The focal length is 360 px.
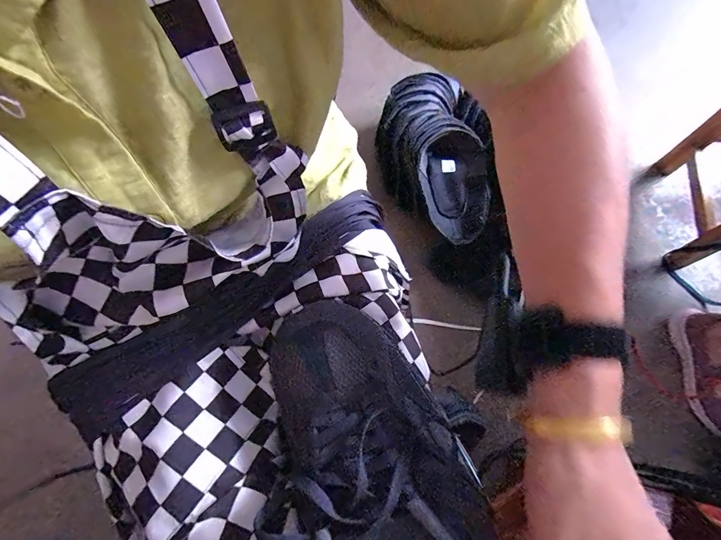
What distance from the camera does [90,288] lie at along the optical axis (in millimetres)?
261

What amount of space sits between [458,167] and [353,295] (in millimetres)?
548

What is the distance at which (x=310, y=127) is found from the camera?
235mm

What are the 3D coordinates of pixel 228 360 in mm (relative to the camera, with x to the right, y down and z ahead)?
(-116, 79, 312)

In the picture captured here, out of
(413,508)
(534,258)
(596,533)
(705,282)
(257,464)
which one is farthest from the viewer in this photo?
(705,282)

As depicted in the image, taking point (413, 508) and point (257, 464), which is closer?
point (413, 508)

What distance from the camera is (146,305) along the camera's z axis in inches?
10.30

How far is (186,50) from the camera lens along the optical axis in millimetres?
160

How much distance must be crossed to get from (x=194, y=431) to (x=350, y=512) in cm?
13.6

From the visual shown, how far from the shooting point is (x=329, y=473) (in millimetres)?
229

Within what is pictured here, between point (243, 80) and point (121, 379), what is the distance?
0.249 m

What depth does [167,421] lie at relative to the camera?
27.1 cm

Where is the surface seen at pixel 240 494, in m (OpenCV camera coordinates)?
(-0.085, 0.160, 0.254)

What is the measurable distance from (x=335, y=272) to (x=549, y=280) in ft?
0.545

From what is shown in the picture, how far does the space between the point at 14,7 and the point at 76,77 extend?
0.095 feet

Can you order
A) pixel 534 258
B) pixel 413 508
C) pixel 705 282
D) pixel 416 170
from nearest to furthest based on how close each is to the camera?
pixel 413 508 < pixel 534 258 < pixel 416 170 < pixel 705 282

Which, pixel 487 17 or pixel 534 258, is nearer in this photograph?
pixel 487 17

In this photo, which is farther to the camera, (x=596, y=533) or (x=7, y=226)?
(x=596, y=533)

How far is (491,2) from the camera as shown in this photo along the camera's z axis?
176mm

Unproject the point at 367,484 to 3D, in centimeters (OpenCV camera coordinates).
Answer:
(0.4, 13.3, 22.0)

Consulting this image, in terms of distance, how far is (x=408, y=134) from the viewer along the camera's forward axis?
73.5 cm

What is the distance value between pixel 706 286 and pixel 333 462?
97.8cm

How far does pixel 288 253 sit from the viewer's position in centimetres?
27.5
